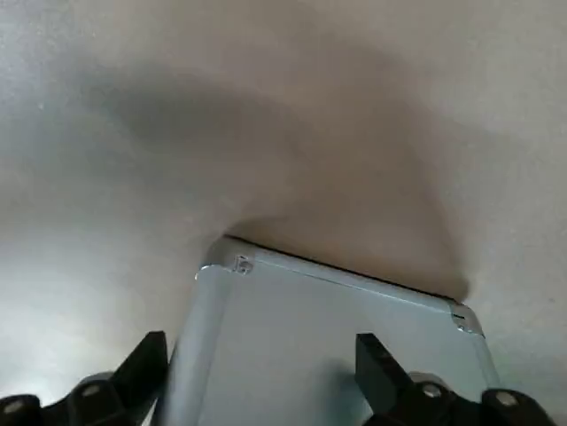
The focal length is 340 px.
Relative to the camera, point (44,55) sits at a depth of 12 cm.
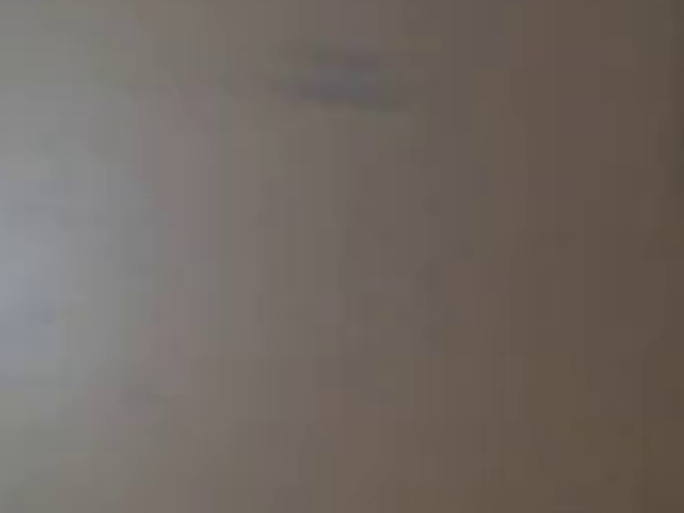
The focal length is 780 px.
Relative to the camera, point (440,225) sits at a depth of 27 cm.
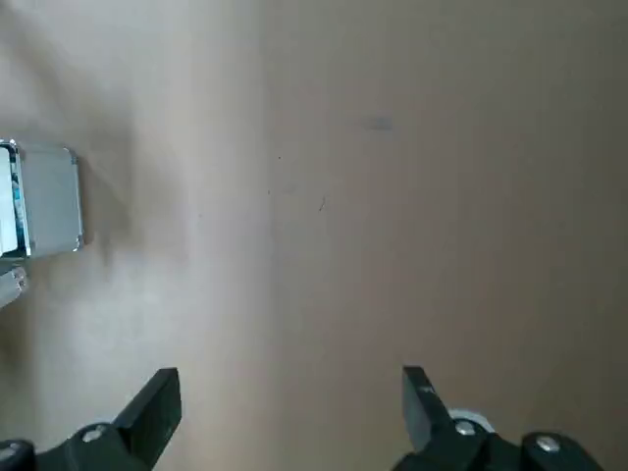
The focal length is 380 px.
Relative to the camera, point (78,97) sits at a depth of 60 cm.
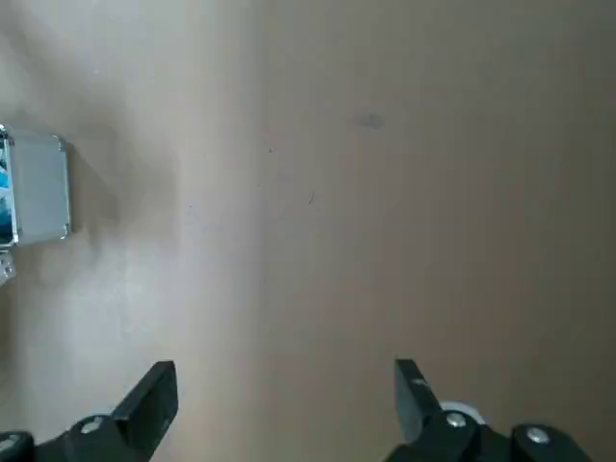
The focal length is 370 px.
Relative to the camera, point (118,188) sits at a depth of 60 cm.
